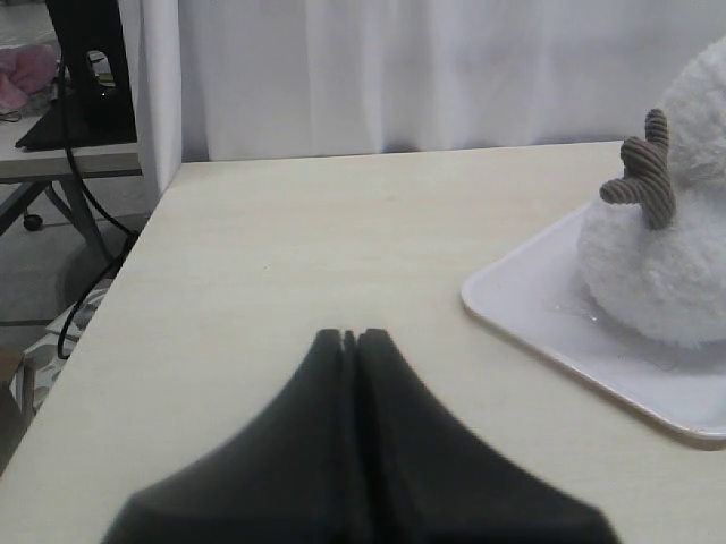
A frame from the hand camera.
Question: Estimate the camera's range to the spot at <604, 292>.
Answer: Around 37.2 cm.

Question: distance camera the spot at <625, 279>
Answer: Around 35.3 cm.

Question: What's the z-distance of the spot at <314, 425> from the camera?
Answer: Around 7.7 cm.

